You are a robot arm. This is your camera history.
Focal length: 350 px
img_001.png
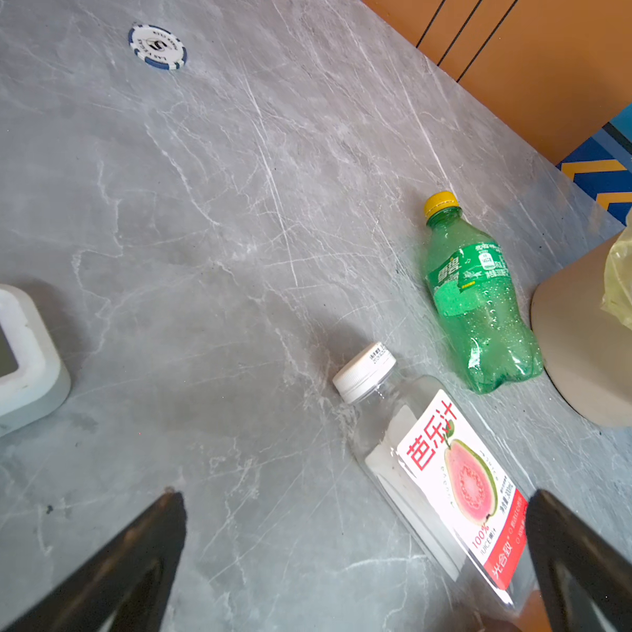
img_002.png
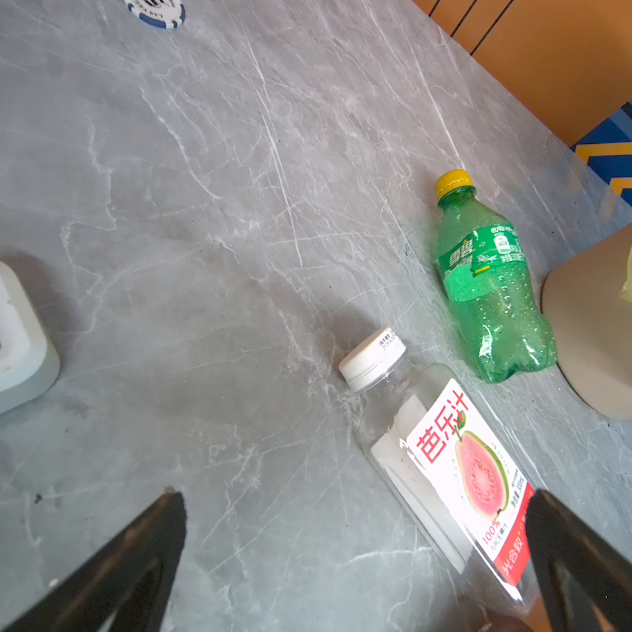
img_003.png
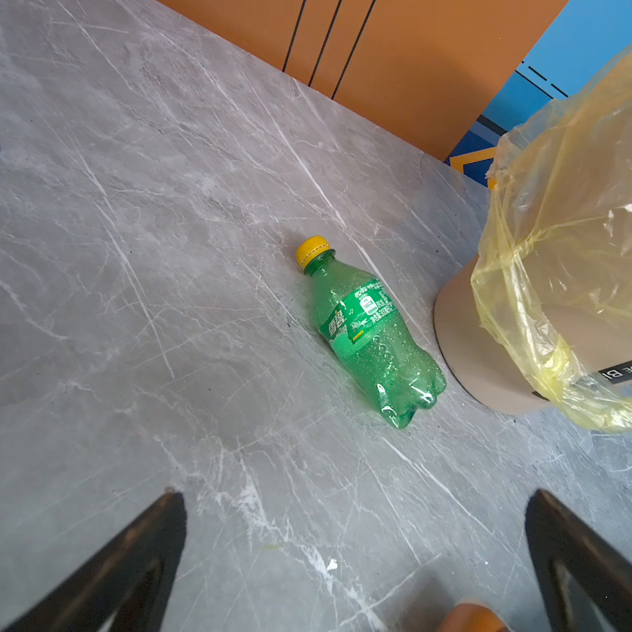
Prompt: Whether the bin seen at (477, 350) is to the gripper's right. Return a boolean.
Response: true

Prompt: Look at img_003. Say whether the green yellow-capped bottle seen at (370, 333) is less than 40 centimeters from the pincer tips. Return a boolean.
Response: true

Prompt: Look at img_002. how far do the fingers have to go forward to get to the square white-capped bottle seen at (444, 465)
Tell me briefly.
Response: 7.2 centimeters.

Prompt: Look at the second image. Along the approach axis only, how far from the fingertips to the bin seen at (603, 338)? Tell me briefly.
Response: Approximately 19.1 centimeters.

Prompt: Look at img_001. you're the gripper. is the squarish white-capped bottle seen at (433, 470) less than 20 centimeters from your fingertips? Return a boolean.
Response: true

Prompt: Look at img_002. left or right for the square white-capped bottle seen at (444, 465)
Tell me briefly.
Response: Right, I think.

